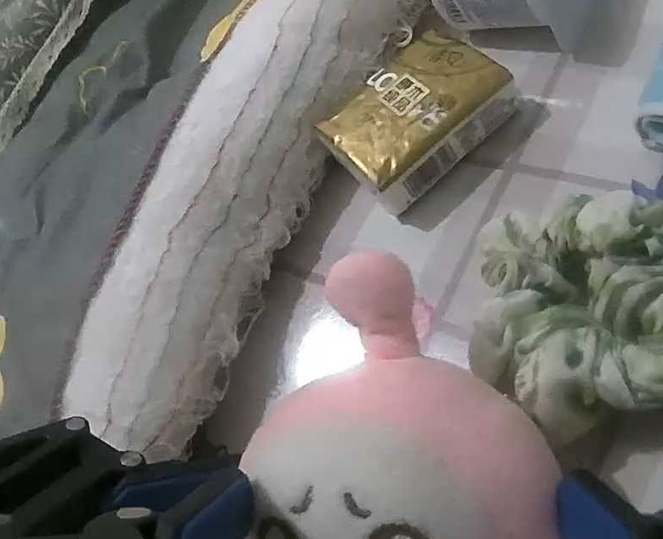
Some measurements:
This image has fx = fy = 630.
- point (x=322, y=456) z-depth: 121 millimetres
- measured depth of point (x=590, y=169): 236 millimetres
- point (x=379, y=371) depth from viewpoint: 134 millimetres
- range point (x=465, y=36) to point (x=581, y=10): 62 millimetres
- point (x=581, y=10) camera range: 270 millimetres
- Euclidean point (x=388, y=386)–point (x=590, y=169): 154 millimetres
